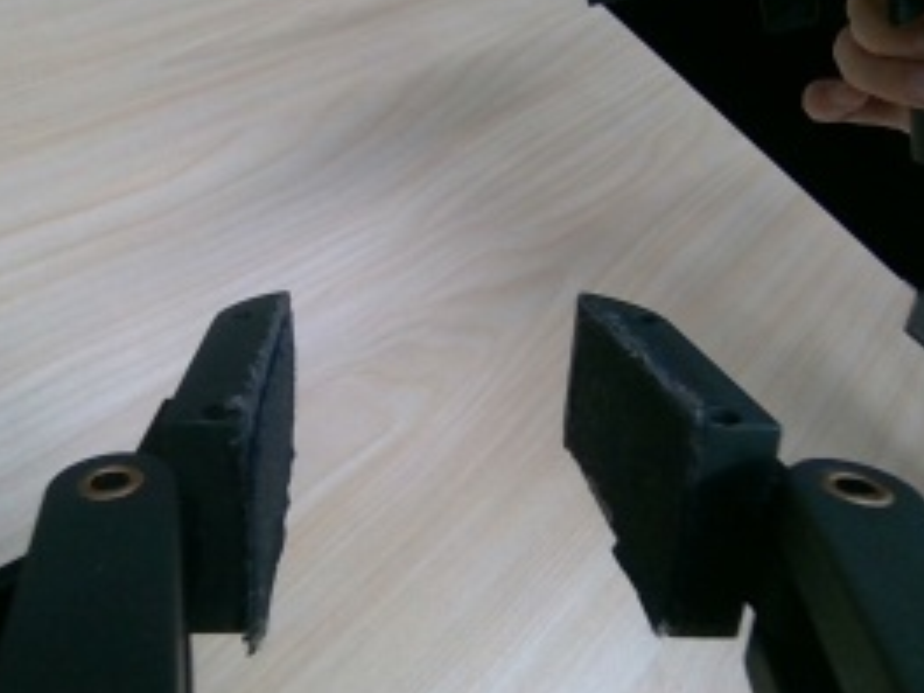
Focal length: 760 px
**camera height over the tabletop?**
0.248 m

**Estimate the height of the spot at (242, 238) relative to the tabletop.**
0.000 m

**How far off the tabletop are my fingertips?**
0.157 m

